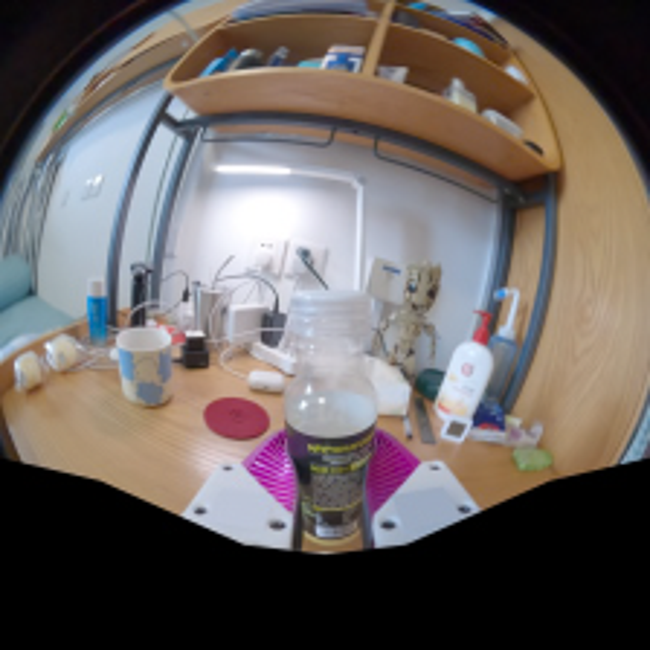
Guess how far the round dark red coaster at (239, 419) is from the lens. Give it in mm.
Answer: 300 mm.
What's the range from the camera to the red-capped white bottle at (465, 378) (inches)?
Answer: 14.2 in.
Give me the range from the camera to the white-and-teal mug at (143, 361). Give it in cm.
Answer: 23.7 cm.
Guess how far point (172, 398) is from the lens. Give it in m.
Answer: 0.297 m.
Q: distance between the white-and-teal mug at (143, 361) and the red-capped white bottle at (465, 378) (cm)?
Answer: 46.0 cm.
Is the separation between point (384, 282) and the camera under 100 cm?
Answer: Yes.
